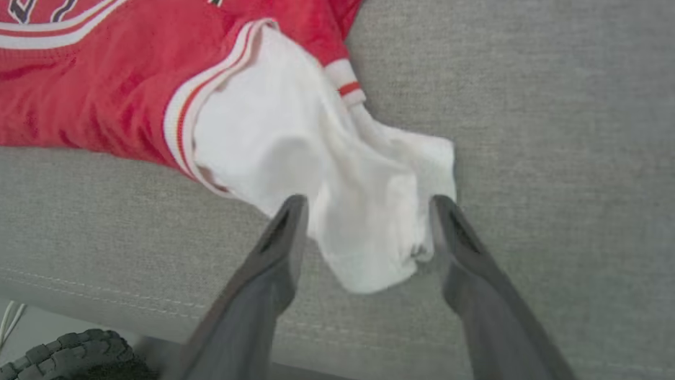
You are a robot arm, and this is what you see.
[request] depth from camera for the surface at <102, 235>
Use centimetres.
[reply] 19.4 centimetres
[request] Give me the difference in range between the surface at <62, 184> and the surface at <614, 292>, the first being farther. Use centimetres.
[reply] 10.2 centimetres
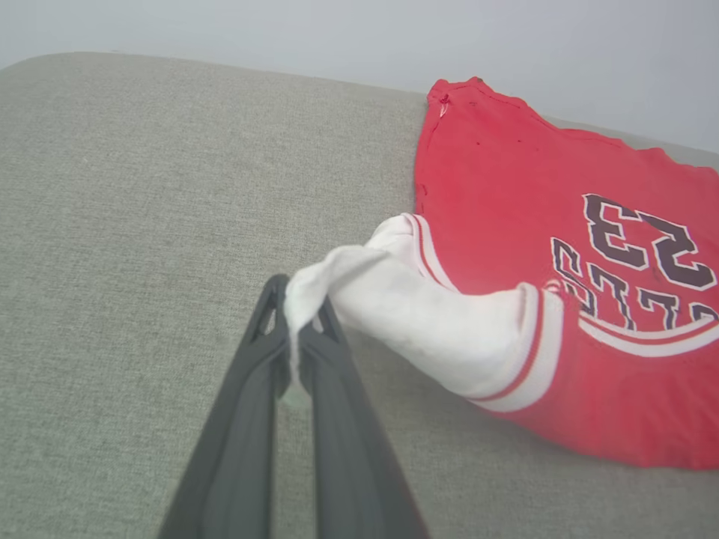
[request] depth from camera for the surface at <65, 40>
Use centimetres.
[reply] 54.9 centimetres
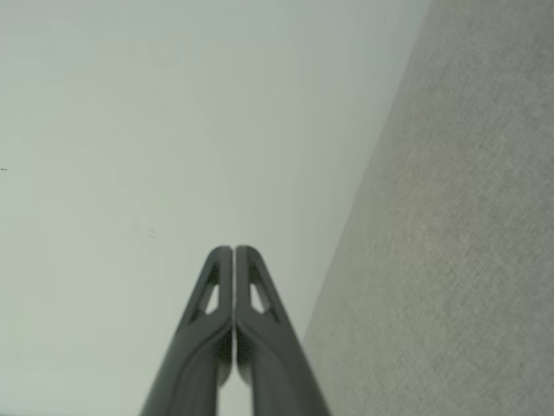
[request] depth from camera for the surface at <113, 174>
Use centimetres.
[reply] 63.8 centimetres
